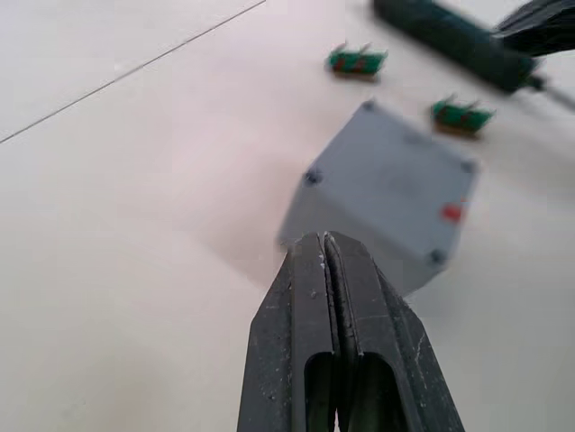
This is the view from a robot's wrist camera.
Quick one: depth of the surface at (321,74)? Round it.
0.29 meters.

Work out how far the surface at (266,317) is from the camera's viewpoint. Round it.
0.07 meters.

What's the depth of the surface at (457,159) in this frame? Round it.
0.18 meters.

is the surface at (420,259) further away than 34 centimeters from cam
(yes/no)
No.

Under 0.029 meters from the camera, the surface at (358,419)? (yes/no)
No.

